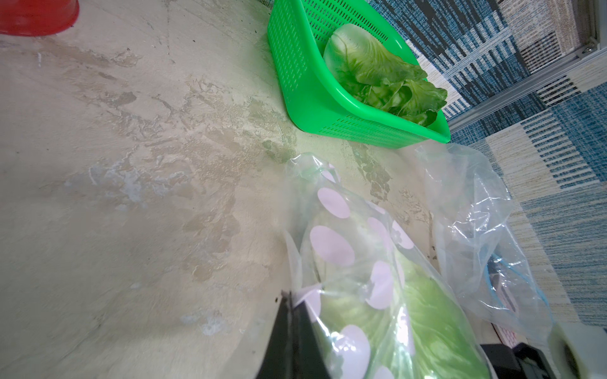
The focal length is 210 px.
From the viewpoint of this photo, point <81, 182> is 14.4 centimeters away.
From the look of it, point <59, 176> is 13.9 centimeters from the camera.
The camera sees point <131, 141> at a depth of 17.1 centimeters.
Point <185, 293> appears at a camera distance of 15.6 centimeters.
With point <230, 296> set to zero depth, point <402, 201> sits at 23.0 centimeters.
The distance between the camera and point <160, 348> comes out to 13.8 centimeters.
